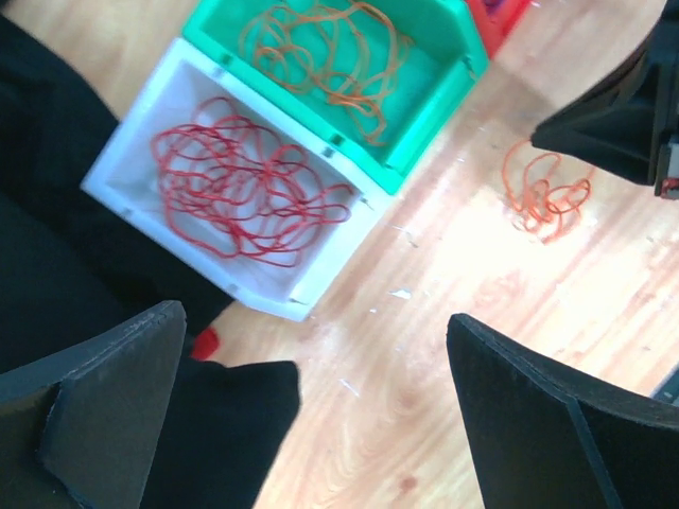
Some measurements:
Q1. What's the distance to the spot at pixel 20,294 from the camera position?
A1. 21.1 centimetres

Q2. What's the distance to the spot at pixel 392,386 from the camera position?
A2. 40.0 centimetres

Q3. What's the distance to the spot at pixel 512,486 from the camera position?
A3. 9.8 centimetres

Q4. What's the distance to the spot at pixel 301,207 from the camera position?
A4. 37.6 centimetres

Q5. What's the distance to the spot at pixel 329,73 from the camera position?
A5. 36.6 centimetres

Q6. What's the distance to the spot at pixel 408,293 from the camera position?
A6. 39.2 centimetres

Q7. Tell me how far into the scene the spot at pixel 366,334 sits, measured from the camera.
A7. 39.5 centimetres

